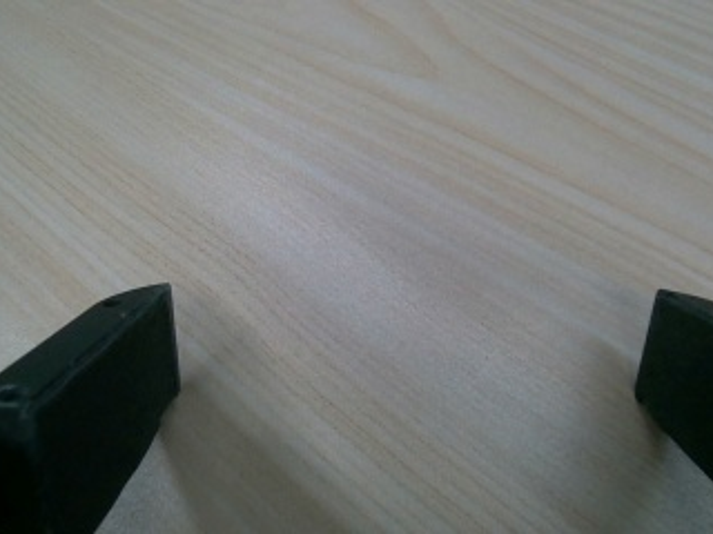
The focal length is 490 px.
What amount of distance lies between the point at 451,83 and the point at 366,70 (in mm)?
25

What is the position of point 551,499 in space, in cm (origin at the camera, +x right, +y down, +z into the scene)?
(3.6, 4.3, 8.9)

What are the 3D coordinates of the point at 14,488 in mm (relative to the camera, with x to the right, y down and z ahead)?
(-36, 23, 50)

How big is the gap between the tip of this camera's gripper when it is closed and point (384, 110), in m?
0.05

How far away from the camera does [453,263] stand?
0.11m

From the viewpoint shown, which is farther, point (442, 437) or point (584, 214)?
point (584, 214)

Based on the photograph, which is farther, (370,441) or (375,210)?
(375,210)

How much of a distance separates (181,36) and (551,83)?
0.11 m

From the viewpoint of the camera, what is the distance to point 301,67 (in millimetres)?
140

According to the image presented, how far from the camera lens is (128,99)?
0.442ft

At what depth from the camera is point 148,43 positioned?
0.14m

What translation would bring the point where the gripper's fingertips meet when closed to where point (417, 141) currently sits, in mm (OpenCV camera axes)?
(7, -40, 15)

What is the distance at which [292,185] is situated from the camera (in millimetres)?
121

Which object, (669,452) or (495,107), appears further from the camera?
(495,107)

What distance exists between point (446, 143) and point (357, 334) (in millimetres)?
58

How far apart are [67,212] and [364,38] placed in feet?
0.32

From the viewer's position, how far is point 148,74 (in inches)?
5.49

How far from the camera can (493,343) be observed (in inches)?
4.03

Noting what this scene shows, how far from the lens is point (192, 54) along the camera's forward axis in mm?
143

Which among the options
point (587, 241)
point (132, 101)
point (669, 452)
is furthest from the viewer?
point (132, 101)

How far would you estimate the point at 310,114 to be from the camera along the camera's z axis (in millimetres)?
132

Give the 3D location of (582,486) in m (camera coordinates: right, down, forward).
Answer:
(0.042, 0.041, 0.090)

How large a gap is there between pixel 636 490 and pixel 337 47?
5.25 inches

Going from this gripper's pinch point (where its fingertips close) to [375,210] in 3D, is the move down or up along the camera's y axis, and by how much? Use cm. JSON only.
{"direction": "up", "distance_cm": 2.0}

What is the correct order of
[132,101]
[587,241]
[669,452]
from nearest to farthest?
1. [669,452]
2. [587,241]
3. [132,101]

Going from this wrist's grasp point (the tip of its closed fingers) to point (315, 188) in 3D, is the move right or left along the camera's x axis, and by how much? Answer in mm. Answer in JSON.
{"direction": "left", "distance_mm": 19}

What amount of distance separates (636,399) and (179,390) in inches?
3.62
